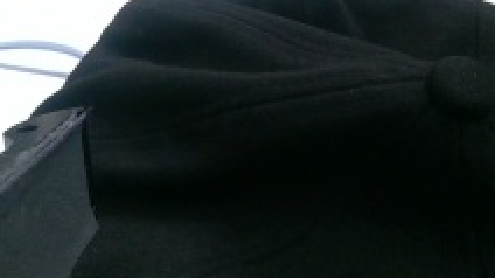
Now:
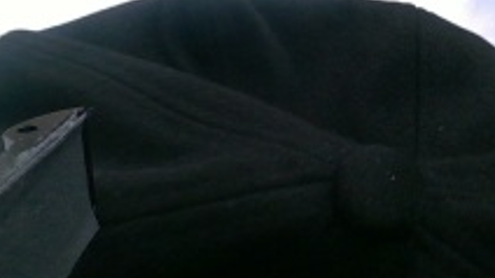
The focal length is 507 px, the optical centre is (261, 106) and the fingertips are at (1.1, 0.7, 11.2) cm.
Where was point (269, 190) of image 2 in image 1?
[378, 84]
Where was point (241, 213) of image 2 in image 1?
[358, 98]
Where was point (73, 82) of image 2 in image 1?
[211, 23]
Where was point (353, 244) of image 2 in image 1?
[441, 127]
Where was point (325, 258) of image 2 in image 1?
[419, 137]
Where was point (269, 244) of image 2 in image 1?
[376, 125]
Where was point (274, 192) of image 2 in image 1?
[382, 85]
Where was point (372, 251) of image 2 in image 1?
[455, 133]
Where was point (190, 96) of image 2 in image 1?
[301, 38]
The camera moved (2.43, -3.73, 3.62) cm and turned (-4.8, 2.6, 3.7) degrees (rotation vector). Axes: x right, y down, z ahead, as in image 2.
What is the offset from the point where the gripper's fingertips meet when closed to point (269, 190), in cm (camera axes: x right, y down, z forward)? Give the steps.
Match in image 1: (378, 84)
Lens distortion: small
Without the rotation = (378, 84) rotated by (4.8, -2.6, -3.7) degrees = (352, 35)
Disparity in y = 35 − 190 = -155 px
Pixels from centre = 35 − 106 = -71 px
Depth = (focal length × move down − pixels from centre × move ahead) / disparity = (507 × (-3.73) − (-71) × 3.62) / (-155) = (-1891.11 − (-257.02)) / (-155) = -1634.09 / (-155) = 10.5 cm
Right of the camera = (x − centre x) × depth / focal length = (269 − 261) × 10.5 / 507 = 0.2 cm
Down from the camera = (y − centre y) × depth / focal length = (190 − 106) × 10.5 / 507 = 1.7 cm
From the fingertips = (right, down, depth) − fingertips = (0.2, 1.7, 10.5) − (1.1, 0.7, 11.2) = (-0.9, 1.0, -0.7) cm
If I closed now, would that point be between the fingertips? yes
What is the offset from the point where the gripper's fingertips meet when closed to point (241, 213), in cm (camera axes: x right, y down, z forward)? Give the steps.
Match in image 1: (358, 98)
Lens distortion: small
Without the rotation = (358, 98) rotated by (4.8, -2.6, -3.7) degrees = (333, 50)
Disparity in y = 50 − 213 = -163 px
Pixels from centre = 50 − 106 = -56 px
Depth = (focal length × move down − pixels from centre × move ahead) / disparity = (507 × (-3.73) − (-56) × 3.62) / (-163) = (-1891.11 − (-202.72)) / (-163) = -1688.39 / (-163) = 10.4 cm
Right of the camera = (x − centre x) × depth / focal length = (241 − 261) × 10.4 / 507 = -0.4 cm
Down from the camera = (y − centre y) × depth / focal length = (213 − 106) × 10.4 / 507 = 2.2 cm
From the fingertips = (right, down, depth) − fingertips = (-0.4, 2.2, 10.4) − (1.1, 0.7, 11.2) = (-1.5, 1.5, -0.8) cm
If I closed now, would that point be between the fingertips? maybe
